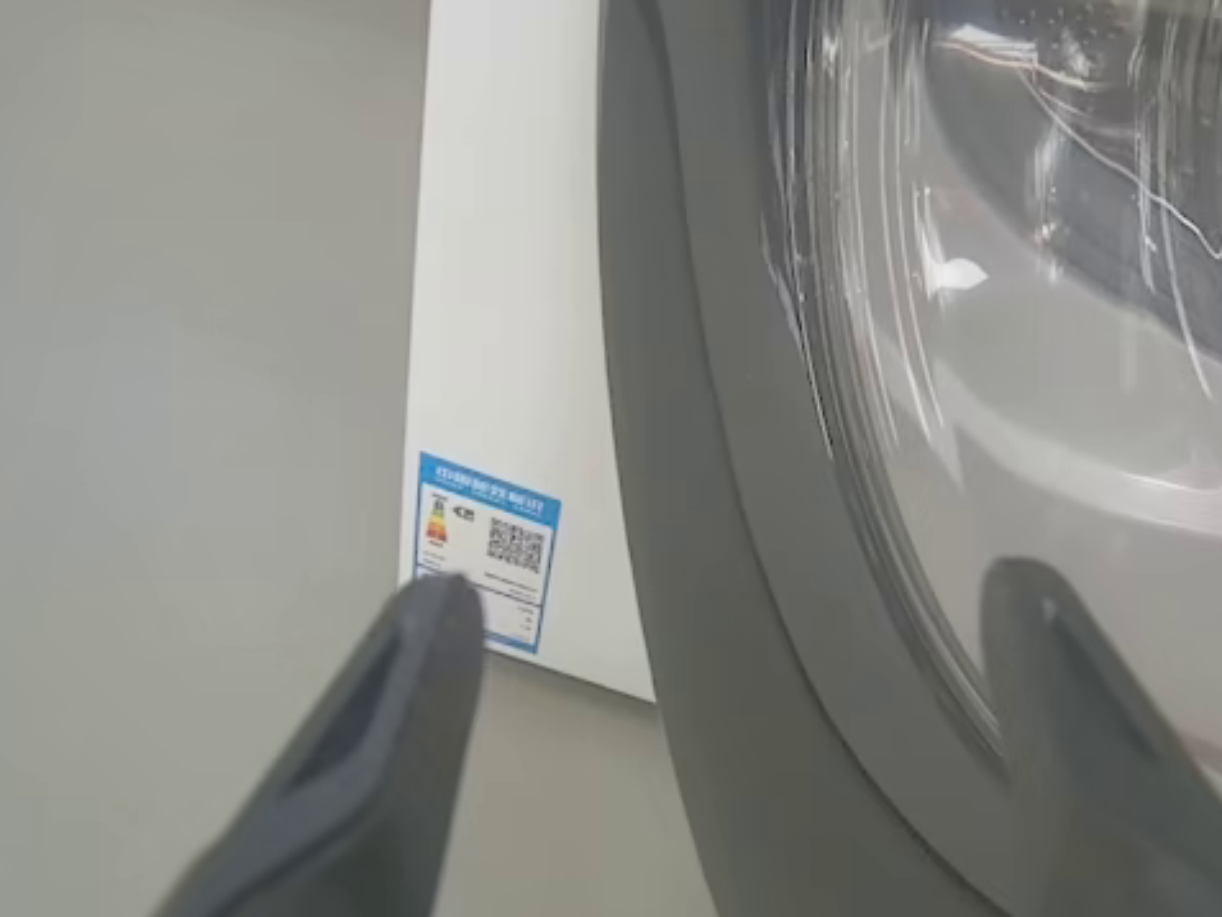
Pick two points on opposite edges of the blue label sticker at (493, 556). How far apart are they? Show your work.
Actual size ≈ 6.1 cm
Opposite edges: (414, 543), (550, 566)
Apparent size = √((550 − 414)² + (566 − 543)²) = 138 px
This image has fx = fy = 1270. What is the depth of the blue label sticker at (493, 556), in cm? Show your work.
Depth = focal length × actual size / apparent size = 1270 × 6.1 / 138 = 56.1 cm
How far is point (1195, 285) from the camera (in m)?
0.441
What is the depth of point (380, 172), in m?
0.909
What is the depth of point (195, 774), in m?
0.531
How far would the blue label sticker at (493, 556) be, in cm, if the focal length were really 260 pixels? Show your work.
Depth = focal length × actual size / apparent size = 260 × 6.1 / 138 = 11.5 cm
